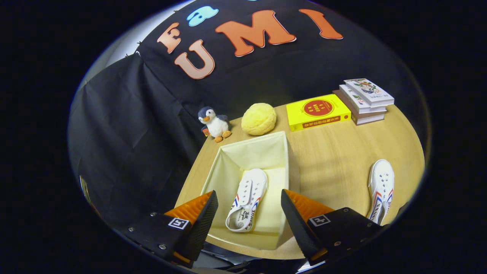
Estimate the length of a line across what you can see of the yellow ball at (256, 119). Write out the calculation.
Actual size ≈ 14.9 cm
Edge pixels: (241, 119), (276, 119)
Size in the image = 276 − 241 = 35 px
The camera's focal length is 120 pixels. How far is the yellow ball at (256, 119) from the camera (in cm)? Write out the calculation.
Distance = focal length × actual size ÷ size in the image = 120 × 14.9 ÷ 35 = 51.1 cm
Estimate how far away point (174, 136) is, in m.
0.962
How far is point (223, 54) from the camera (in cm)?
56.6
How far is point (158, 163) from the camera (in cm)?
77.7
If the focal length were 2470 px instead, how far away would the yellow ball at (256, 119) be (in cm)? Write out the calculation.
Distance = focal length × actual size ÷ size in the image = 2470 × 14.9 ÷ 35 = 1051.5 cm
